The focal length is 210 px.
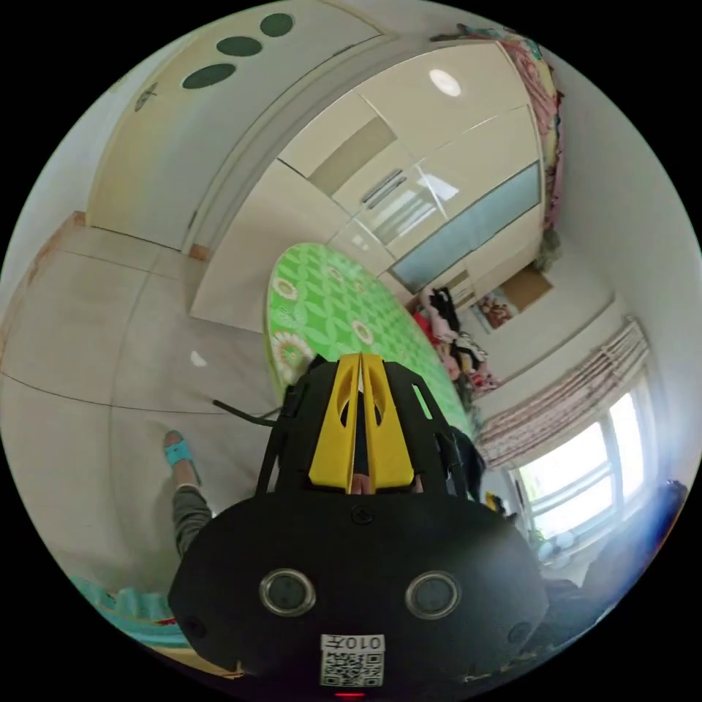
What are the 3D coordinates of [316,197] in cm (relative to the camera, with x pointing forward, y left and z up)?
(63.1, 13.8, 60.9)

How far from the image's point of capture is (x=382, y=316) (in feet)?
2.188

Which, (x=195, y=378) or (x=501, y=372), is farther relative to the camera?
(x=501, y=372)

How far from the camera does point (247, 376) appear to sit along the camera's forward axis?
1018 mm

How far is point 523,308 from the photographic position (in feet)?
6.088

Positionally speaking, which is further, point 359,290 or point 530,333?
point 530,333

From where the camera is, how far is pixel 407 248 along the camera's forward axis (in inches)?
41.15

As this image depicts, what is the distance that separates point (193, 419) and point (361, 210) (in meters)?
1.132

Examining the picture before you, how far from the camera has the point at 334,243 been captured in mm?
859

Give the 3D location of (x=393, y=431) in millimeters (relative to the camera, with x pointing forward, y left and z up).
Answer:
(77, -16, -29)

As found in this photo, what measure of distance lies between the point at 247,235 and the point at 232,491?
40.24 inches

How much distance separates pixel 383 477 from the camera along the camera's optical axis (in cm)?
6.1

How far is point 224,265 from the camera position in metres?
0.714

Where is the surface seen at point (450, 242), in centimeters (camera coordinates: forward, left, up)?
(110.1, -62.3, 73.5)

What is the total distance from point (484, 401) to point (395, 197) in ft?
7.010

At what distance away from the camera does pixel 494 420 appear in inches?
70.32

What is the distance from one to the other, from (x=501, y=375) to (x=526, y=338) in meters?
0.514

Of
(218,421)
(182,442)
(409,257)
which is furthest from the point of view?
(409,257)

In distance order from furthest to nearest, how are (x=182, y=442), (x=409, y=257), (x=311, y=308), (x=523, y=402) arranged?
(x=523, y=402) > (x=409, y=257) > (x=182, y=442) > (x=311, y=308)

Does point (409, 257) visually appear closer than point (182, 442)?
No

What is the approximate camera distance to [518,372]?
1.817 m

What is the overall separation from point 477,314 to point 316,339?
2.490 metres

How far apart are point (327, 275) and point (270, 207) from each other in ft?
1.394
